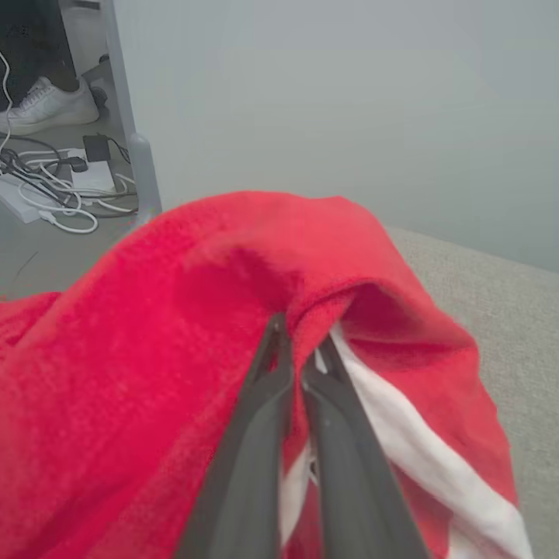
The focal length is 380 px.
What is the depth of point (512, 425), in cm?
19.3
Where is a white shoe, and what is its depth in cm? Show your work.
Pixel: (50, 107)
Opposite edges: (38, 79), (48, 127)
Apparent size = sqrt((48 - 38)^2 + (127 - 79)^2) = 49 px
Actual size: about 14.7 cm
Distance = focal length * actual size / apparent size = 380 * 14.7 / 49 = 114.0 cm
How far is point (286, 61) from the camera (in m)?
0.52
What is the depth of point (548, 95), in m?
0.44
